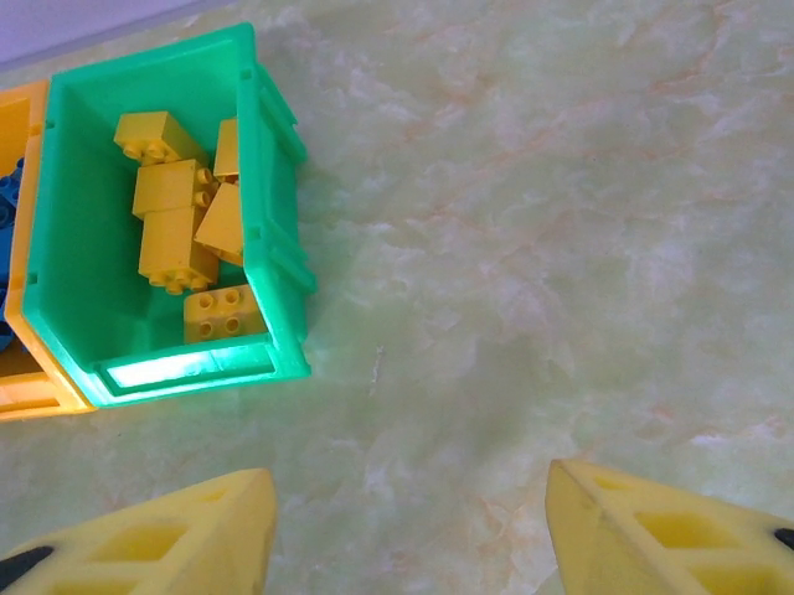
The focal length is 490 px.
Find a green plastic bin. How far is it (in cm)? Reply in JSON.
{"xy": [112, 327], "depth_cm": 26.3}
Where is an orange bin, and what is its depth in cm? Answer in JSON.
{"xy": [37, 389], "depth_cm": 25.3}
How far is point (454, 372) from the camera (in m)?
0.257
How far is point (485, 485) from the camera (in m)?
0.238
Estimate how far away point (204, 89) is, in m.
0.275
